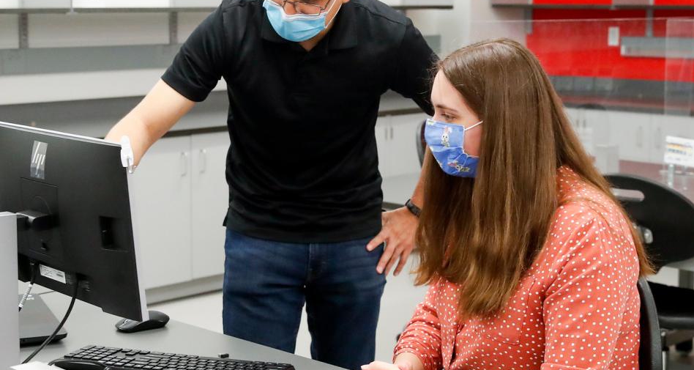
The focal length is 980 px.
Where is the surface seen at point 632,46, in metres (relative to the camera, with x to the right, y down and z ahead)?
(1.61, -0.78, 5.60)

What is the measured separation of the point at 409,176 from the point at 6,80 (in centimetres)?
187

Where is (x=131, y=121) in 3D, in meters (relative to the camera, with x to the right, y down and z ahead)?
(-0.43, -0.13, 1.95)

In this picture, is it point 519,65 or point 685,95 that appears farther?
point 685,95

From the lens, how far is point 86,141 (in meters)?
1.47

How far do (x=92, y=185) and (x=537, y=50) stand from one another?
3.55m

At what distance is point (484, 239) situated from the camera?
4.97 ft

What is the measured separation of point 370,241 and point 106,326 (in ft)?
1.89

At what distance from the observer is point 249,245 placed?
206 cm

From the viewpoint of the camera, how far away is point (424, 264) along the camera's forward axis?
5.52 feet

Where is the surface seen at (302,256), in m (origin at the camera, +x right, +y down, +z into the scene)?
(-0.09, 0.15, 2.04)

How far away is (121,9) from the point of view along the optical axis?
4.55 m

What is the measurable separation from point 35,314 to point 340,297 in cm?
62

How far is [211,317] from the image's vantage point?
4354mm

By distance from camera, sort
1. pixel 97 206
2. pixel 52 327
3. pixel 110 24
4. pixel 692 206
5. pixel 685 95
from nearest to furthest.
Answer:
pixel 97 206
pixel 52 327
pixel 692 206
pixel 685 95
pixel 110 24

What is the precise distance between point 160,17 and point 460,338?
3.74 metres

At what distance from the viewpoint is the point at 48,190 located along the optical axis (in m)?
1.57

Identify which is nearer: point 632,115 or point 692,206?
point 692,206

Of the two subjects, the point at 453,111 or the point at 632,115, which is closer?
the point at 453,111

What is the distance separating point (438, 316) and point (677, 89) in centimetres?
254

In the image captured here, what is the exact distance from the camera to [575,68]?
15.1 ft

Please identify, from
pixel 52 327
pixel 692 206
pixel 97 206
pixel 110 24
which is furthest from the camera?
pixel 110 24

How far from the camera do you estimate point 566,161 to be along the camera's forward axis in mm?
1568
